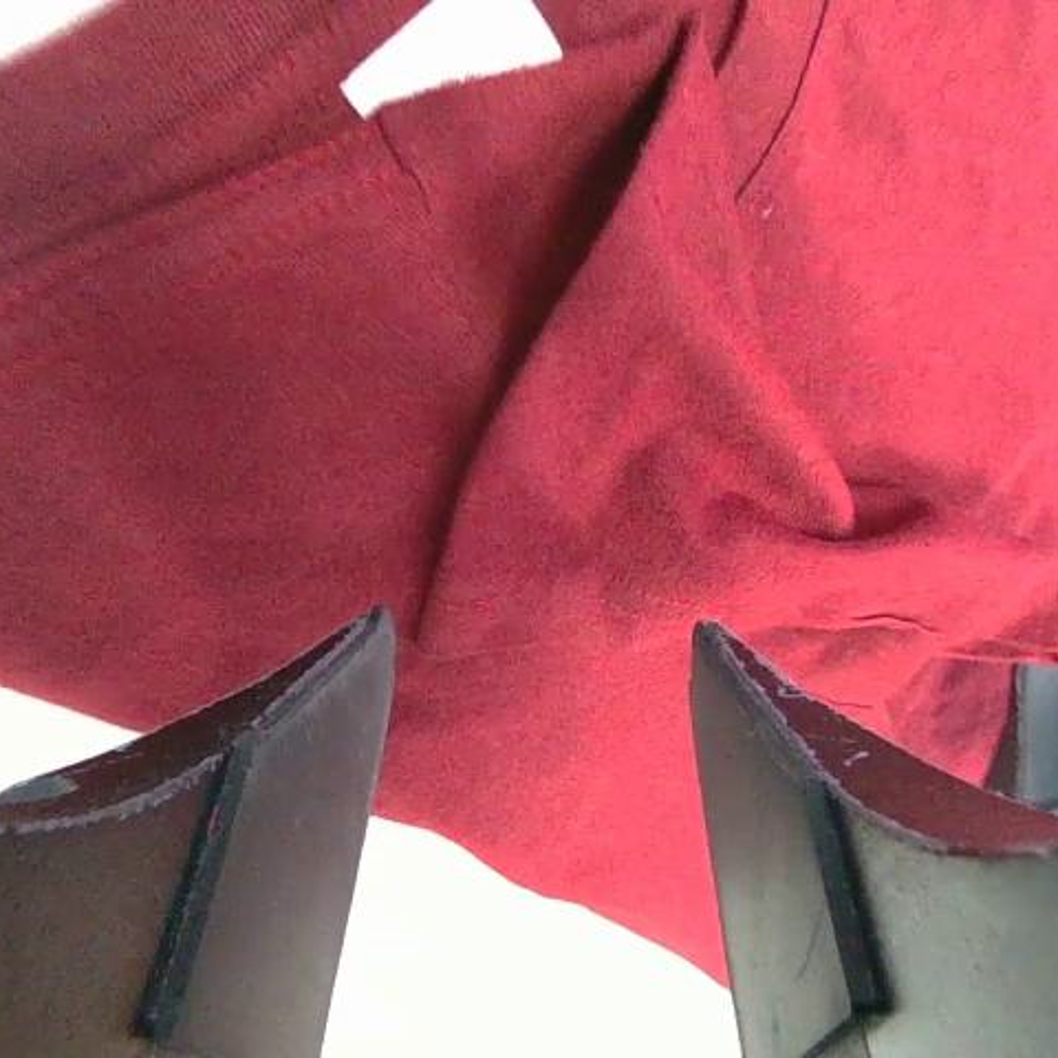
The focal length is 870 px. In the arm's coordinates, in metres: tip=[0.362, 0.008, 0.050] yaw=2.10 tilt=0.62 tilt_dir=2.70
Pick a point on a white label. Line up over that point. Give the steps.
White label: pixel (452, 42)
Where the gripper would land: (466, 552)
Offset right in the picture: about 0.004 m
Offset up in the picture: about 0.089 m
Picture right, in the arm's axes = (cos(yaw), sin(yaw)) = (cos(2.10), sin(2.10)) = (-0.505, 0.863)
Picture up, in the arm's axes = (-sin(yaw), cos(yaw)) = (-0.863, -0.505)
Move = offset right * picture right + offset up * picture up = 0.004 * (-0.505, 0.863) + 0.089 * (-0.863, -0.505) = (-0.079, -0.041) m
New position = tip + move = (0.362, 0.008) + (-0.079, -0.041) = (0.283, -0.033) m
Distance to move = sqrt((-0.079)^2 + (-0.041)^2) = 0.089 m
Lined up before moving (within 0.02 m)? 0.089 >= 0.02, so no
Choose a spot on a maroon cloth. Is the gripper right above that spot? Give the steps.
Maroon cloth: pixel (845, 331)
Where the gripper would land: (466, 552)
Offset right in the picture: about 0.100 m
Offset up in the picture: about 0.028 m
Picture right, in the arm's axes = (cos(yaw), sin(yaw)) = (cos(2.10), sin(2.10)) = (-0.505, 0.863)
Picture up, in the arm's axes = (-sin(yaw), cos(yaw)) = (-0.863, -0.505)
Move = offset right * picture right + offset up * picture up = 0.100 * (-0.505, 0.863) + 0.028 * (-0.863, -0.505) = (-0.075, 0.072) m
New position = tip + move = (0.362, 0.008) + (-0.075, 0.072) = (0.287, 0.080) m
Distance to move = sqrt((-0.075)^2 + 0.072^2) = 0.104 m
Lined up (within 0.02 m)? 0.104 >= 0.02, so no
